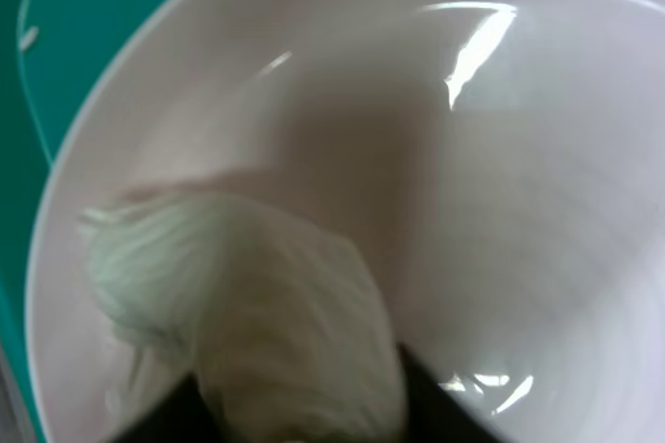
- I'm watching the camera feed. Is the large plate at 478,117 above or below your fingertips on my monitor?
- above
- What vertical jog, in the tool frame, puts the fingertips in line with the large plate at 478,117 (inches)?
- up 2.0in
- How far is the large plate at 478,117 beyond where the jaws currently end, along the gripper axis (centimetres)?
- approximately 1.4cm
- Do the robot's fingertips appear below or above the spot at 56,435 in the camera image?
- above
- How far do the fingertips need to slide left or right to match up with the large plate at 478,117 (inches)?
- right 1.3in
